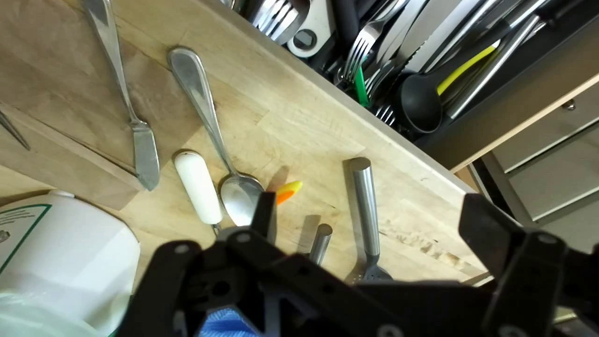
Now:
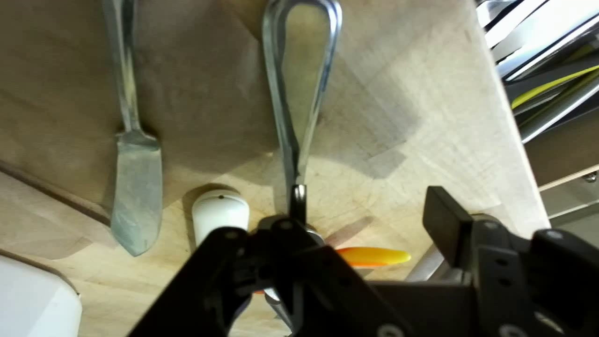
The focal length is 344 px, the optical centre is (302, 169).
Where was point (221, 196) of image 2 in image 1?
[186, 154]
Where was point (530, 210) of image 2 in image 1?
[393, 151]
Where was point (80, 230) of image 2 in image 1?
[124, 180]
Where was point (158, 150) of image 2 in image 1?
[150, 131]
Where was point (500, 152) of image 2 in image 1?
[330, 110]
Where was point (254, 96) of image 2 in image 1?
[181, 96]
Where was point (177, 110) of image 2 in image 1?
[151, 108]
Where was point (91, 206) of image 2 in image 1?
[129, 168]
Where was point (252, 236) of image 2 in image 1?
on the gripper
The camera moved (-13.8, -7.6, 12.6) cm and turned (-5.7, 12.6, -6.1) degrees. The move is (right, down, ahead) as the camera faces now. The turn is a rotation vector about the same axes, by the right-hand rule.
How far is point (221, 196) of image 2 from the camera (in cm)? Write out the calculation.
Match in image 1: (186, 154)
Lens distortion: small
With the camera's turn undone = (186, 154) rotated by (5.7, -12.6, 6.1) degrees = (96, 98)
Shift in x = 96 − 221 = -125 px
Pixels from centre = 96 − 302 = -206 px
Depth = (focal length × move right − pixels from centre × move ahead) / shift = (344 × (-13.8) − (-206) × 12.6) / (-125) = (-4747.2 − (-2595.6)) / (-125) = -2151.6 / (-125) = 17.2 cm
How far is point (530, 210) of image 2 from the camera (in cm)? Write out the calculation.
Match in image 1: (393, 151)
Lens distortion: small
With the camera's turn undone = (393, 151) rotated by (5.7, -12.6, 6.1) degrees = (319, 123)
Shift in x = 319 − 530 = -211 px
Pixels from centre = 319 − 302 = 17 px
Depth = (focal length × move right − pixels from centre × move ahead) / shift = (344 × (-13.8) − 17 × 12.6) / (-211) = (-4747.2 − 214.2) / (-211) = -4961.4 / (-211) = 23.5 cm
